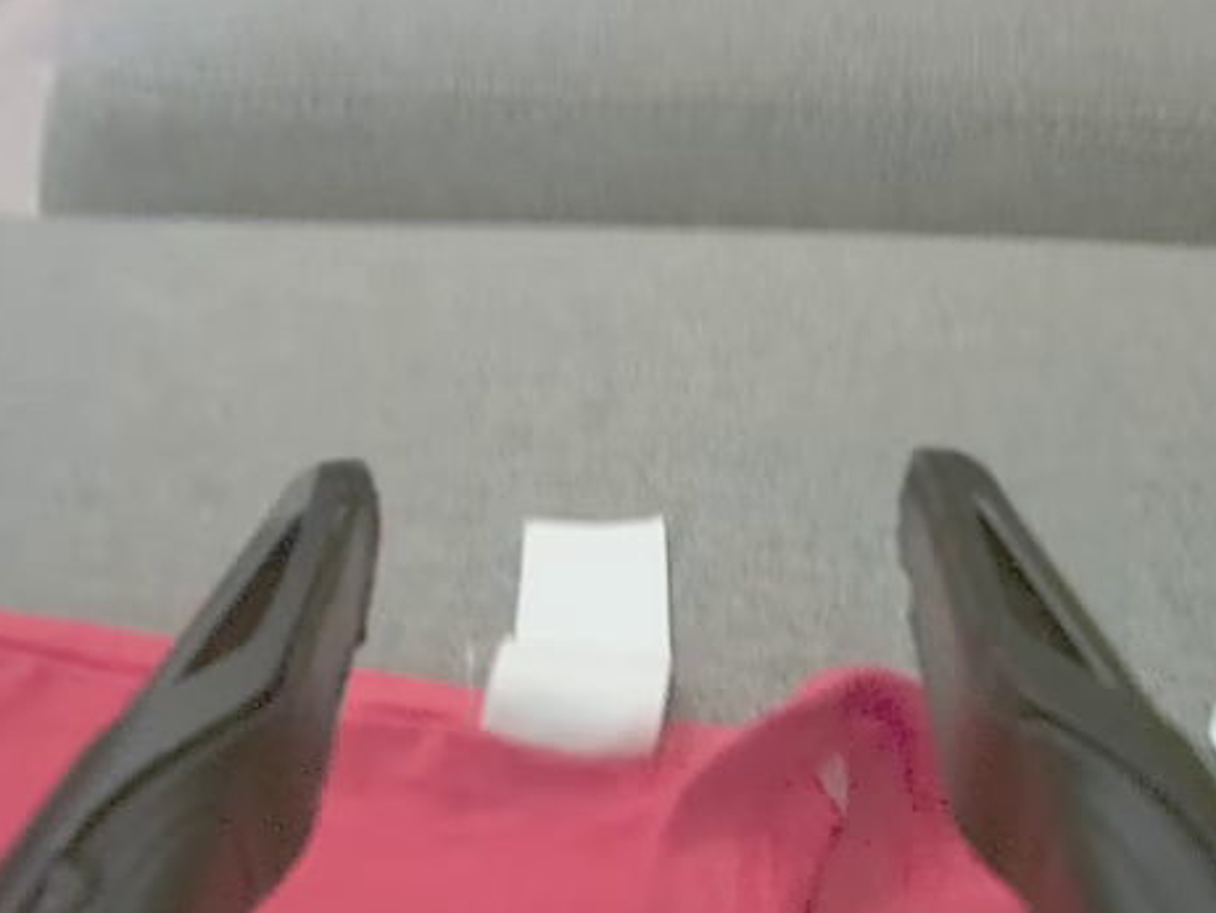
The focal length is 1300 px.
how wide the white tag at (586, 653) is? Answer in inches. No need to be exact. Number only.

1

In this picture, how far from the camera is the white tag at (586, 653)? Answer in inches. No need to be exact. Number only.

8

